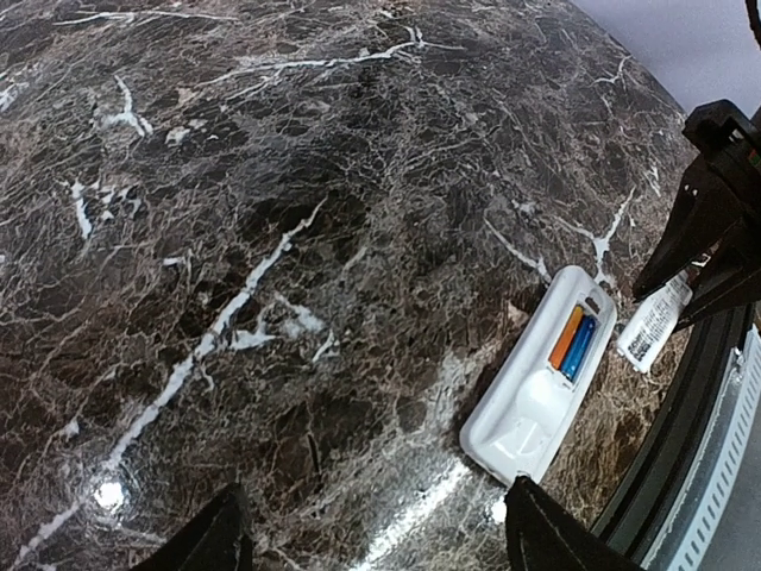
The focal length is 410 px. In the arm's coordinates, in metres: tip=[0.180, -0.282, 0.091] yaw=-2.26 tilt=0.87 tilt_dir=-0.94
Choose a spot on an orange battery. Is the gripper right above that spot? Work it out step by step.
Orange battery: pixel (566, 338)
Spot straight below the gripper: (328, 483)
Error right in the image ≈ 0.121 m
Error up in the image ≈ 0.066 m
Image right, in the arm's axes = (cos(yaw), sin(yaw)) = (cos(-2.26), sin(-2.26)) = (-0.636, -0.772)
Image up, in the arm's axes = (-sin(yaw), cos(yaw)) = (0.772, -0.636)
Move = error right · image right + error up · image up = 0.121 · (-0.636, -0.772) + 0.066 · (0.772, -0.636) = (-0.026, -0.135) m
New position = tip + move = (0.180, -0.282) + (-0.026, -0.135) = (0.154, -0.417) m
Length of the move = √((-0.026)² + (-0.135)²) = 0.137 m
Lined up (within 0.02 m)? 0.137 ≥ 0.02, so no
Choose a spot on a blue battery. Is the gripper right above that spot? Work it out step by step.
Blue battery: pixel (572, 362)
Spot straight below the gripper: (328, 483)
Error right in the image ≈ 0.124 m
Error up in the image ≈ 0.053 m
Image right, in the arm's axes = (cos(yaw), sin(yaw)) = (cos(-2.26), sin(-2.26)) = (-0.636, -0.772)
Image up, in the arm's axes = (-sin(yaw), cos(yaw)) = (0.772, -0.636)
Move = error right · image right + error up · image up = 0.124 · (-0.636, -0.772) + 0.053 · (0.772, -0.636) = (-0.038, -0.129) m
New position = tip + move = (0.180, -0.282) + (-0.038, -0.129) = (0.142, -0.411) m
Length of the move = √((-0.038)² + (-0.129)²) = 0.134 m
Lined up (within 0.02 m)? 0.134 ≥ 0.02, so no
